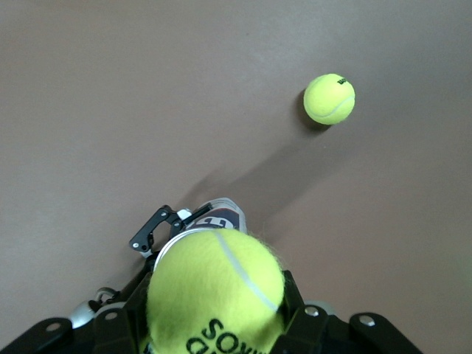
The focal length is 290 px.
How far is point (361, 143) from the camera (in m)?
0.441
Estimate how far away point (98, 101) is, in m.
0.393
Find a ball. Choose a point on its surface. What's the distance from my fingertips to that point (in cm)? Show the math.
Where the fingertips would meet: pixel (218, 282), depth ≈ 16.4 cm
Ball: pixel (330, 95), depth ≈ 36.7 cm
Ahead = object depth - fingertip depth = 36.7 - 16.4 = 20.3 cm
Right of the fingertips ≈ 13.0 cm
Down from the fingertips ≈ -16.6 cm
Distance = √(ahead² + right² + down²) = √(20.3² + 13.0² + (-16.6)²) = 29.3 cm
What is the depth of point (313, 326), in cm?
10.1
